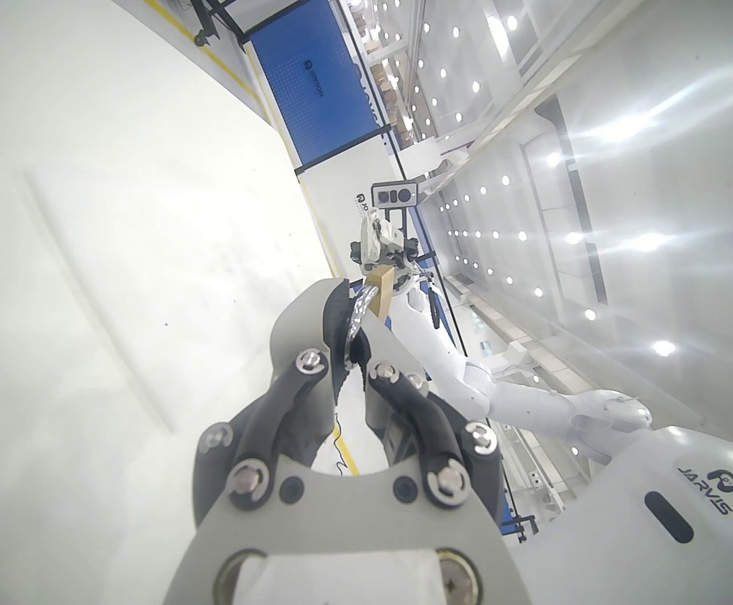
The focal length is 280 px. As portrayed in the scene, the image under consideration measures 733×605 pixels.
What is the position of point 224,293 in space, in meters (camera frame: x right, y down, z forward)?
(-0.143, -0.010, 0.296)

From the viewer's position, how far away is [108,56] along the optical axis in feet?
0.742

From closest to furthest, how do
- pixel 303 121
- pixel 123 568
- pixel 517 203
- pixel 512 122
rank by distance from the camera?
pixel 123 568 → pixel 303 121 → pixel 512 122 → pixel 517 203

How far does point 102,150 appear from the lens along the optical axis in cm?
20.1

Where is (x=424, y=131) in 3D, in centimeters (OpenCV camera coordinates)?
(177.1, -440.5, 692.6)

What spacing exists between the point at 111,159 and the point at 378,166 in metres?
3.053

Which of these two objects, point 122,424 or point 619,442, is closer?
point 122,424

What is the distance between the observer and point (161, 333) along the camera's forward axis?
208 millimetres

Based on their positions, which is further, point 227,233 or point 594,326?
point 594,326

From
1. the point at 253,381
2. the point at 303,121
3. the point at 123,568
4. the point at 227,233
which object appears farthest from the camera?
the point at 303,121

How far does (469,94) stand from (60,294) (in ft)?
22.424

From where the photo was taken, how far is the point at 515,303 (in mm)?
6852

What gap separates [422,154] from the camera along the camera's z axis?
577.2 cm

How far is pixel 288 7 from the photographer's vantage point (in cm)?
250.3

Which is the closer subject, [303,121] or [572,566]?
[572,566]

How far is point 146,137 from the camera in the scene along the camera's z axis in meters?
0.251

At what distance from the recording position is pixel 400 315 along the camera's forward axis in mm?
493

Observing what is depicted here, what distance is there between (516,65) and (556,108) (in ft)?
2.960

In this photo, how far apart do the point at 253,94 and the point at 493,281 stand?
6.835 m

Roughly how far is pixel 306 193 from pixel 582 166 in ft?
12.489

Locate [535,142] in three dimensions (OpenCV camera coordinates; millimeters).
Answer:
(2926, -2605, 4280)

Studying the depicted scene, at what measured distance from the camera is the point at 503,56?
391.3cm

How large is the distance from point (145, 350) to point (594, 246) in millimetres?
5417
